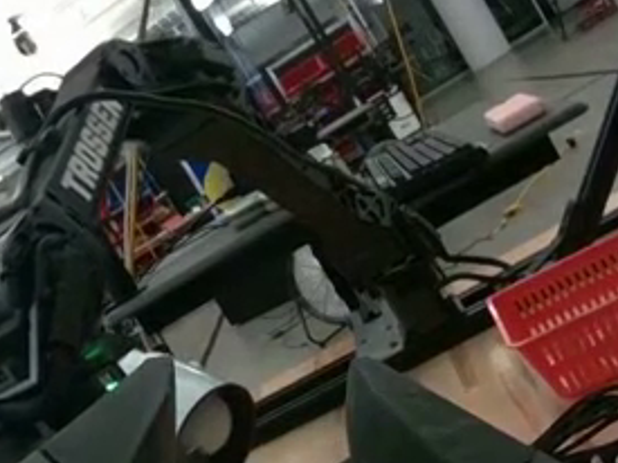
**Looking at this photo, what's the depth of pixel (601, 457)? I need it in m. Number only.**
0.485

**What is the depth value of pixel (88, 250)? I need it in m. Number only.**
0.327

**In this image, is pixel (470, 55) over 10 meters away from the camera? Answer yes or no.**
No.

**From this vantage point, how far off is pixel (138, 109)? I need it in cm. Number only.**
46.0

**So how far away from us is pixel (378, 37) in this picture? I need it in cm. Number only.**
447.2

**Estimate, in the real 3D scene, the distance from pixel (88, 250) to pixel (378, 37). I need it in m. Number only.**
4.331

